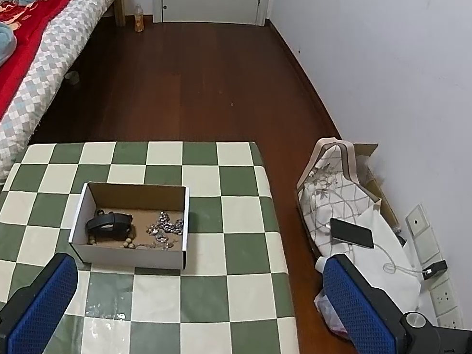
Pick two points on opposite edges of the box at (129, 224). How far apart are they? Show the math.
Actual size ≈ 13.8 cm
Edge pixels: (127, 267), (131, 184)
Apparent size = √((131 − 127)² + (267 − 184)²) = 83 px
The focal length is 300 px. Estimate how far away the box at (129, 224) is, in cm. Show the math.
Depth = focal length × actual size ÷ apparent size = 300 × 13.8 ÷ 83 = 49.9 cm
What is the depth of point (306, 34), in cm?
154.8
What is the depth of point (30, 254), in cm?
45.3
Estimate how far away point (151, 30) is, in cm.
209.5
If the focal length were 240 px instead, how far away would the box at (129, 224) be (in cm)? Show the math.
Depth = focal length × actual size ÷ apparent size = 240 × 13.8 ÷ 83 = 39.9 cm
